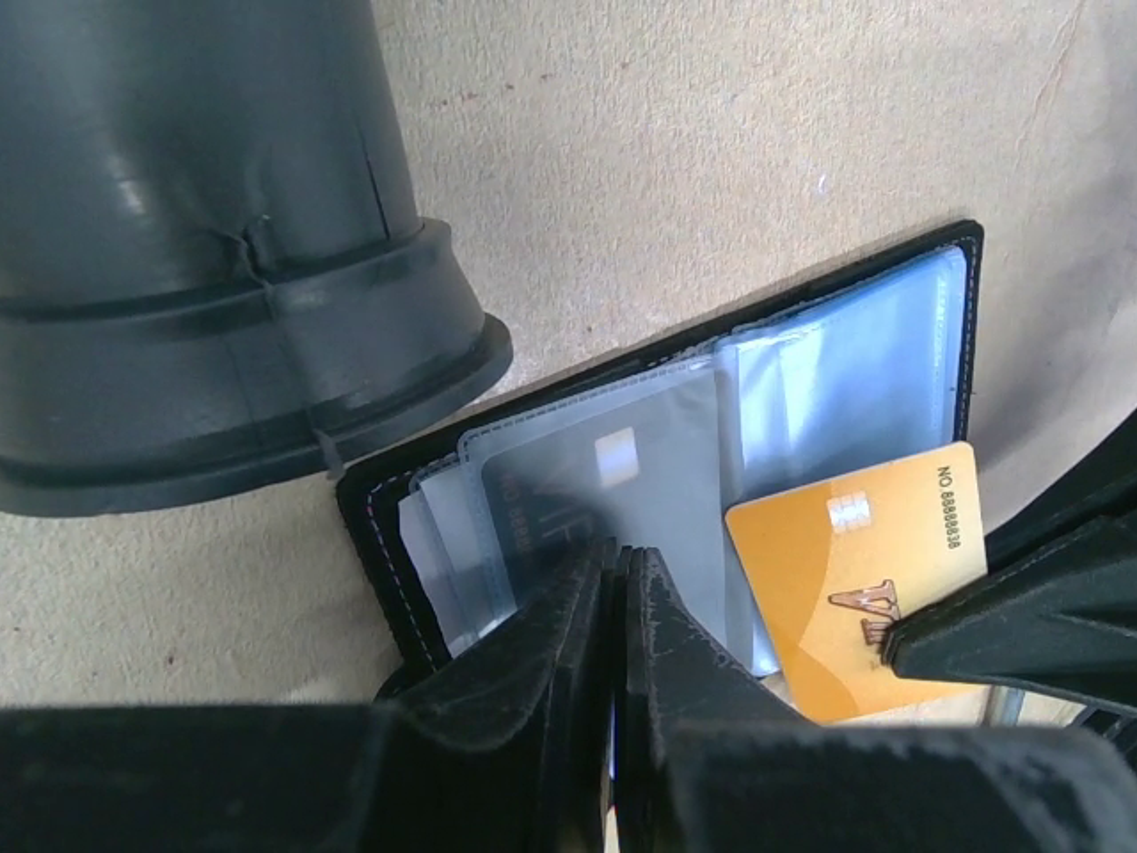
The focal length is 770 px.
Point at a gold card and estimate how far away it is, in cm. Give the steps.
Pixel: (858, 546)
Opposite edges: (765, 622), (984, 560)
Span in the image = √((984 - 765)² + (622 - 560)²) = 228 px
Physical span ≈ 5.2 cm
Depth = focal length · physical span / span in the image = 770 · 5.2 / 228 = 17.6 cm
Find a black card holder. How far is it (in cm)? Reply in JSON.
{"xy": [377, 480], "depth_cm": 12.2}
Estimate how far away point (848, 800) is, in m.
0.031
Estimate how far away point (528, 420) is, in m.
0.134
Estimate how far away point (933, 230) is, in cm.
18.3
